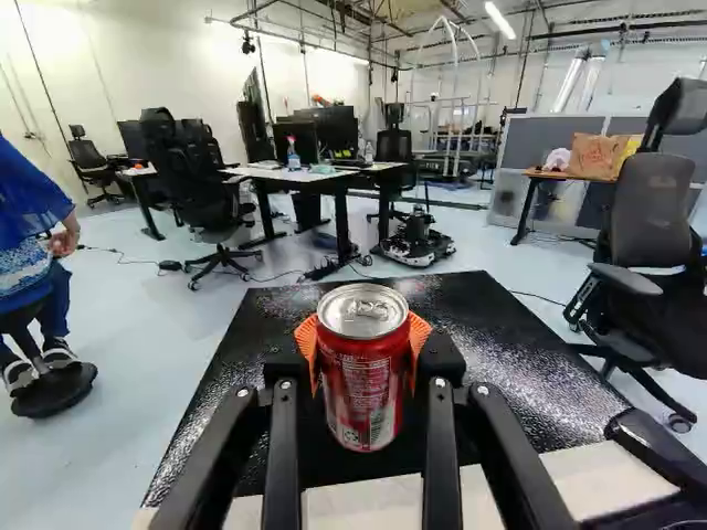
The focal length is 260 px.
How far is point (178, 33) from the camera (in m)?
4.333
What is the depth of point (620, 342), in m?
1.021
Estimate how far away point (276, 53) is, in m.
5.402
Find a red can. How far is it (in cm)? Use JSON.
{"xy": [362, 381], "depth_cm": 14.8}
